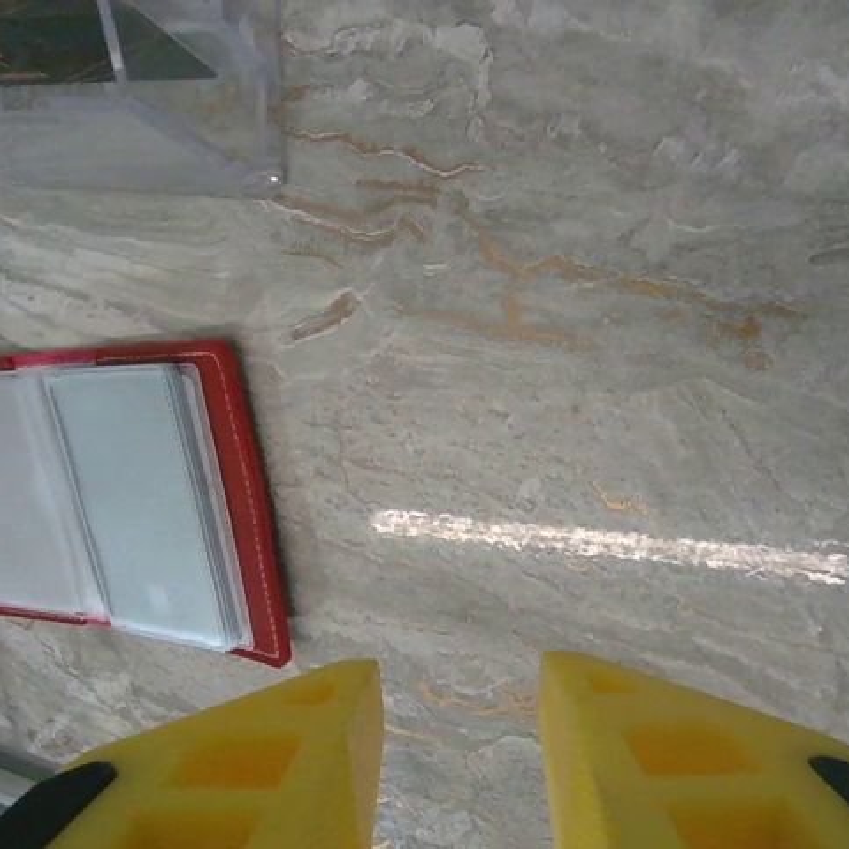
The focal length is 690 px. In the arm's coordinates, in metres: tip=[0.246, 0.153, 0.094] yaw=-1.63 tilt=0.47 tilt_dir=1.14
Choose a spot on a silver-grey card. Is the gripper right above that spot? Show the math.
Silver-grey card: at (142, 501)
Spot straight below the gripper: (606, 486)
Error right in the image ≈ -0.146 m
Error up in the image ≈ -0.022 m
Image right, in the arm's axes = (cos(yaw), sin(yaw)) = (cos(-1.63), sin(-1.63)) = (-0.059, -0.998)
Image up, in the arm's axes = (-sin(yaw), cos(yaw)) = (0.998, -0.059)
Move = error right × image right + error up × image up = -0.146 × (-0.059, -0.998) + (-0.022) × (0.998, -0.059) = (-0.013, 0.147) m
Goal = tip + move = (0.246, 0.153) + (-0.013, 0.147) = (0.233, 0.300) m
Length of the move = √((-0.013)² + 0.147²) = 0.148 m
Lined up (within 0.02 m)? 0.148 ≥ 0.02, so no
